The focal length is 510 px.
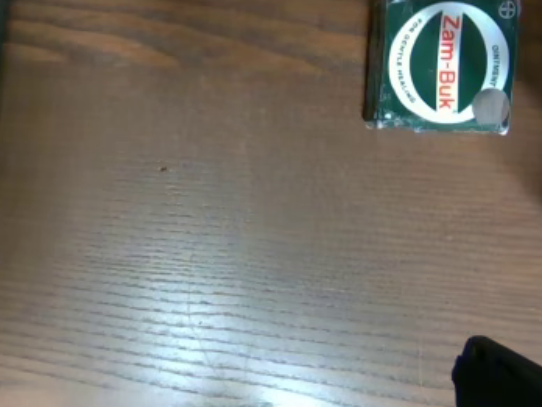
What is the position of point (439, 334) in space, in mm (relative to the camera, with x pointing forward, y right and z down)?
(286, 89, 70)

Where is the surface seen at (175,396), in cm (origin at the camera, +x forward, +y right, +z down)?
(28.2, -5.4, 10.8)

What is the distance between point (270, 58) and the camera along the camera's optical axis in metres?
0.261

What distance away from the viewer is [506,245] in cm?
28.2

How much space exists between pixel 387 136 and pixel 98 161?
0.499 ft

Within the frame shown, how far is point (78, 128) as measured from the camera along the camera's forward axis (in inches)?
10.21

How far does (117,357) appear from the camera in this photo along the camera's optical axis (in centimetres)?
27.7

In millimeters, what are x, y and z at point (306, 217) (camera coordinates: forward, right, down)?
(273, 18, 7)

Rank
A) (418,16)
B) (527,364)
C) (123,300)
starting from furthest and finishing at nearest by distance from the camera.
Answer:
(123,300)
(418,16)
(527,364)

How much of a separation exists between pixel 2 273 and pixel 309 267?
17.0 cm

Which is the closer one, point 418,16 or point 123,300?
point 418,16

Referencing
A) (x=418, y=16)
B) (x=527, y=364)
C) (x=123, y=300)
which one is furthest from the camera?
(x=123, y=300)

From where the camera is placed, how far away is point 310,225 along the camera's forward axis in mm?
274

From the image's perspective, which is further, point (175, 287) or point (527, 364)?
point (175, 287)

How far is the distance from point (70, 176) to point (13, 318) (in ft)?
0.288

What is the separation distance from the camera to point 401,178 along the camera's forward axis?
0.274 m

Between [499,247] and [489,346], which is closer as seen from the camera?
[489,346]

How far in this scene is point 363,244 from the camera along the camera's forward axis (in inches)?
10.91

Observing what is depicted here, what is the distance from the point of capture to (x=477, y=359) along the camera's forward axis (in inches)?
3.61

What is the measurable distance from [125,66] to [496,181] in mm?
202

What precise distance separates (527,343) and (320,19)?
204 millimetres

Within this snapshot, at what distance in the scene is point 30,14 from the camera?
0.820 feet

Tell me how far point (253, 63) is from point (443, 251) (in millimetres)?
141
